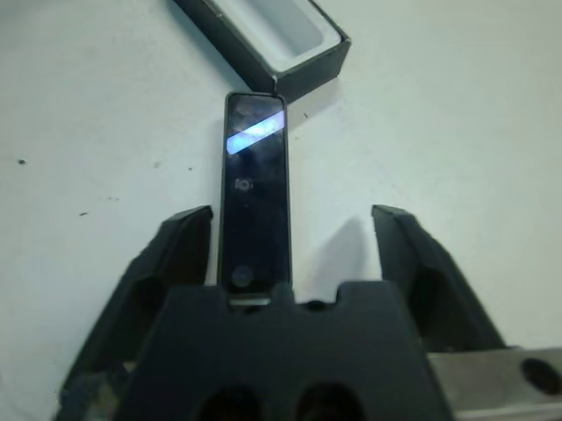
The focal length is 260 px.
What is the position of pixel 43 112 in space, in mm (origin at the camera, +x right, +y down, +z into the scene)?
(-112, -51, 115)

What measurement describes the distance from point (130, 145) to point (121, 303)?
3.20 inches

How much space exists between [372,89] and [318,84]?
0.033m

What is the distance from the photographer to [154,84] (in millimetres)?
128

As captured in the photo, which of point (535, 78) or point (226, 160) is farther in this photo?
point (535, 78)

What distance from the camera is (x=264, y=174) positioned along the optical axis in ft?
0.344

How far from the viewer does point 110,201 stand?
0.109m

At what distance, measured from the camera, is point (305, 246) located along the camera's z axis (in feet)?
0.380

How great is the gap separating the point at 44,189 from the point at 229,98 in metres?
0.086

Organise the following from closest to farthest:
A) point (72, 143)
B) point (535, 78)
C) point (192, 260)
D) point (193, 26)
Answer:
1. point (192, 260)
2. point (72, 143)
3. point (193, 26)
4. point (535, 78)

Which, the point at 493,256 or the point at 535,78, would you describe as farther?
the point at 535,78

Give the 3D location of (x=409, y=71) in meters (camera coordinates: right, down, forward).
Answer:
(0.072, -0.092, 0.155)

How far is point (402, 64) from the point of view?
0.156 metres

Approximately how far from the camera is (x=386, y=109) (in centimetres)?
14.5

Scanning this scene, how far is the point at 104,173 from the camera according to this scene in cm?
11.2

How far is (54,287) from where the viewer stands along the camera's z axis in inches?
3.81

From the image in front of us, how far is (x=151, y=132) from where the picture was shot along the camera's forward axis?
120 mm

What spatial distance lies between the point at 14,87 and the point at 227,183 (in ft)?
0.388

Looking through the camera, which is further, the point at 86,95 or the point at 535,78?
the point at 535,78

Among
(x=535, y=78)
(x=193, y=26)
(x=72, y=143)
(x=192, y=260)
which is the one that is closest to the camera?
(x=192, y=260)

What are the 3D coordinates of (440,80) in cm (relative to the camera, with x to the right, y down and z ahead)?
(9.1, -8.8, 15.7)

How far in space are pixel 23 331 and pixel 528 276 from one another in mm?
220
